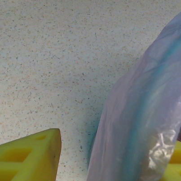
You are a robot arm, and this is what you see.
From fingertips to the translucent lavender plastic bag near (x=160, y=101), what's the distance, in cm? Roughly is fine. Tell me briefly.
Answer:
5 centimetres away.
